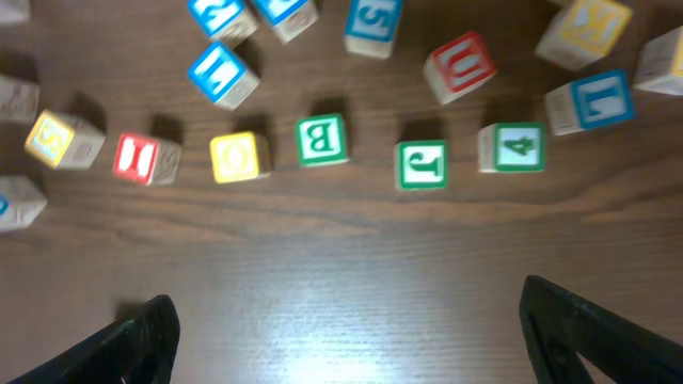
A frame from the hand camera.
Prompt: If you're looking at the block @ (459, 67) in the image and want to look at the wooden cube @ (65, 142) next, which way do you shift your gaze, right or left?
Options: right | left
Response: left

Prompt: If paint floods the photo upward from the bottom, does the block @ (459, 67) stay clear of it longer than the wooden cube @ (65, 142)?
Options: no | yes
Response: yes

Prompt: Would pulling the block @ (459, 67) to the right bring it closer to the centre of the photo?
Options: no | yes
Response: no

